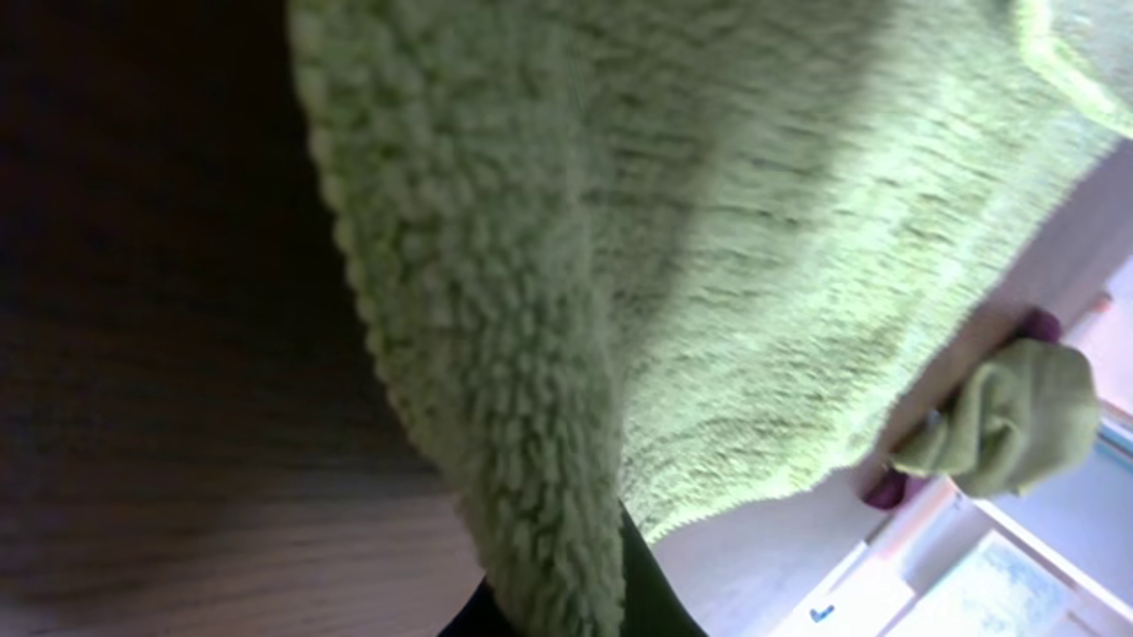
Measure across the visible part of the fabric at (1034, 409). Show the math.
Actual size: about 13.3 cm
Edges: (960, 486), (1084, 359)
Size in pixels = sqrt((1084 - 960)^2 + (486 - 359)^2) = 177 px
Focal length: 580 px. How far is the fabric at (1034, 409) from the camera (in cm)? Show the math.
Depth = focal length * actual size / size in pixels = 580 * 13.3 / 177 = 43.6 cm
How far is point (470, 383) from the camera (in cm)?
6.3
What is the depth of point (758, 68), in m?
0.07
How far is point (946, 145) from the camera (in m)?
0.12
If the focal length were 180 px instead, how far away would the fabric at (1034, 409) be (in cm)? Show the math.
Depth = focal length * actual size / size in pixels = 180 * 13.3 / 177 = 13.5 cm
